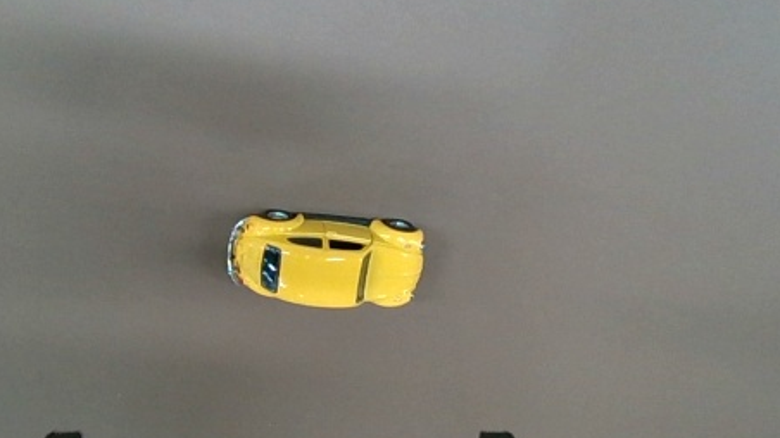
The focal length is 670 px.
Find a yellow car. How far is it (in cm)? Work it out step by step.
Location: (323, 261)
Edge pixels: (227, 253), (422, 267)
Size in pixels = sqrt((422 - 227)^2 + (267 - 253)^2) = 196 px
Actual size: about 10.8 cm
Depth = focal length * actual size / size in pixels = 670 * 10.8 / 196 = 36.9 cm
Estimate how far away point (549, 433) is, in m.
0.448
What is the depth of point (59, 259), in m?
0.374
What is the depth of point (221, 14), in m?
0.339
